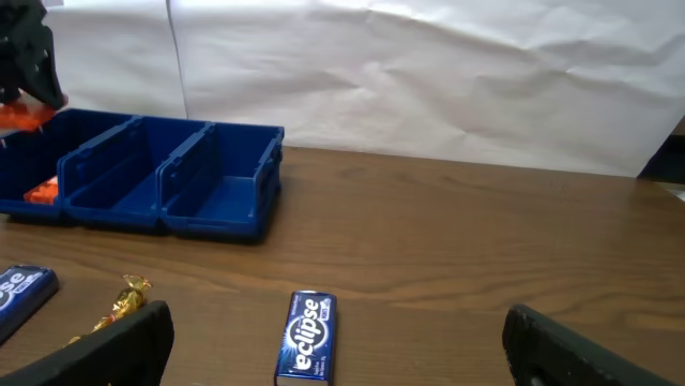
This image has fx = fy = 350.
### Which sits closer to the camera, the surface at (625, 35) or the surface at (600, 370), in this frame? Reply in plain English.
For the surface at (625, 35) versus the surface at (600, 370), closer to the camera is the surface at (600, 370).

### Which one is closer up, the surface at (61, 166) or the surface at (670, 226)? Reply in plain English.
In the depth comparison of the surface at (61, 166) and the surface at (670, 226), the closer one is the surface at (61, 166).

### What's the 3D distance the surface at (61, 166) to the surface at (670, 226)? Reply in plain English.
Straight-line distance, the surface at (61, 166) to the surface at (670, 226): 75.9 centimetres.

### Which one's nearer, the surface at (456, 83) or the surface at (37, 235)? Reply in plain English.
Out of the surface at (456, 83) and the surface at (37, 235), closest to the camera is the surface at (37, 235).

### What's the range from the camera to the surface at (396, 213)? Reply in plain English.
The distance between the lens and the surface at (396, 213) is 46.1 centimetres.

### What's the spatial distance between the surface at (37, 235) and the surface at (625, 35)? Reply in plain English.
The 3D distance between the surface at (37, 235) and the surface at (625, 35) comes to 79.3 centimetres.

